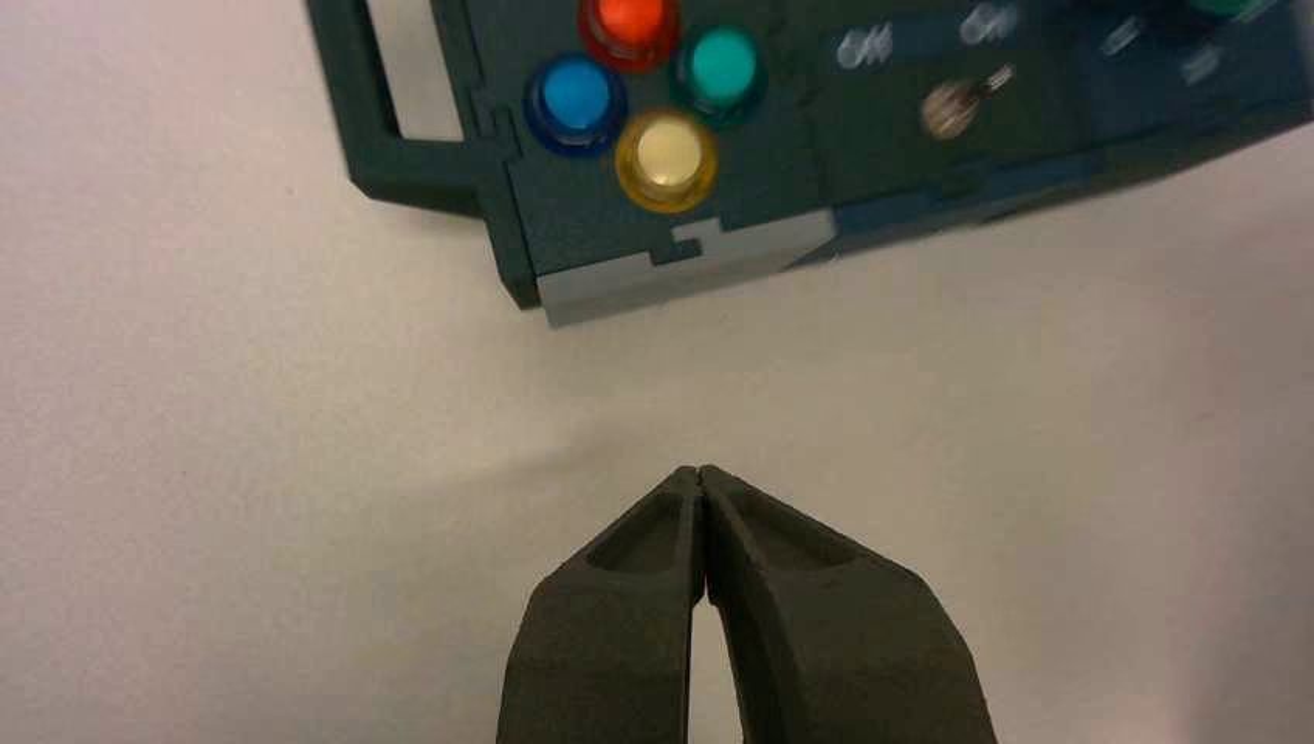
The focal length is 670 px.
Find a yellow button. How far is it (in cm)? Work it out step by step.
Location: (668, 148)
Edge pixels: (615, 161), (716, 161)
Span in the image = 716 - 615 = 101 px
Actual span ~ 3.2 cm
Depth = focal length * actual span / span in the image = 670 * 3.2 / 101 = 21.2 cm
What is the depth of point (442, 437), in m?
0.292
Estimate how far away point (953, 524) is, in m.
0.316
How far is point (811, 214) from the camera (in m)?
0.219
